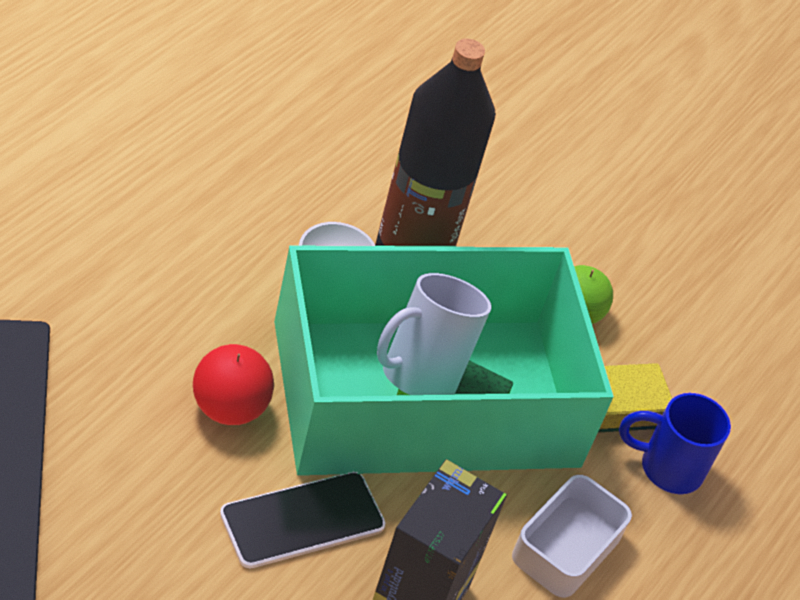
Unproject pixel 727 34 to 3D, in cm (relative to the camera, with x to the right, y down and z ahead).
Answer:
(44.5, -36.1, 227.6)

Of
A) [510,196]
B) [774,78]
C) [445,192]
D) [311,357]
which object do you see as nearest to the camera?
[311,357]

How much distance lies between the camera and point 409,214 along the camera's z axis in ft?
5.84

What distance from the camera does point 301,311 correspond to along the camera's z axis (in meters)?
1.65

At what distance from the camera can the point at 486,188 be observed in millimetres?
1987

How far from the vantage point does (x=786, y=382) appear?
1.87 m

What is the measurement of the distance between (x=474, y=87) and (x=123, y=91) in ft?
1.66

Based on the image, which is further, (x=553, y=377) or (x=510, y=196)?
(x=510, y=196)

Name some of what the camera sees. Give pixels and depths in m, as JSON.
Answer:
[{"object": "mug", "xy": [433, 336], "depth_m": 1.636}, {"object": "box", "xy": [441, 538], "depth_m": 1.451}]

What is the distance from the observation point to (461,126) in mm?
1685

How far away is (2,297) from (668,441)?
70.3 centimetres

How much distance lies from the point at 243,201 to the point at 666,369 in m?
0.51

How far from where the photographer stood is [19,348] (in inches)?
66.44

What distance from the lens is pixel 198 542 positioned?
159.0 cm

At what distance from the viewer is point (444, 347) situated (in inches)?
64.56

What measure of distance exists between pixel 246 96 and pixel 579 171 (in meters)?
0.41

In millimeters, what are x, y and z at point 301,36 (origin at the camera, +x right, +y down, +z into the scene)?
(-124, -332, 2108)

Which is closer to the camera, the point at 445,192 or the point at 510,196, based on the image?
the point at 445,192
